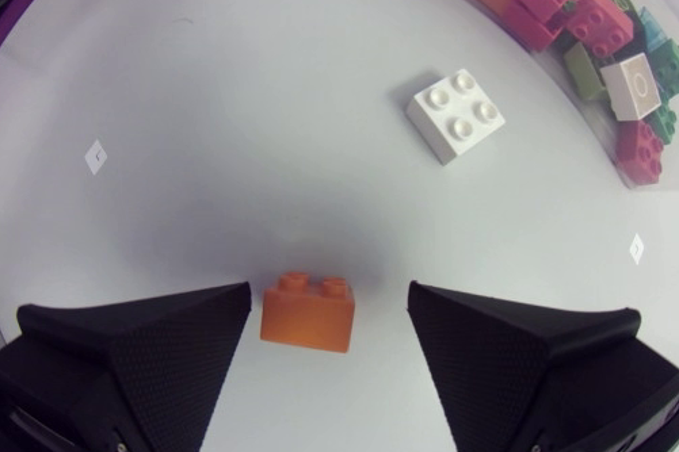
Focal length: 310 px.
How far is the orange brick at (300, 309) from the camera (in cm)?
10.6
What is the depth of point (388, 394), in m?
0.13
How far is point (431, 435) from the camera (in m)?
0.12
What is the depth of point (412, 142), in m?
0.14
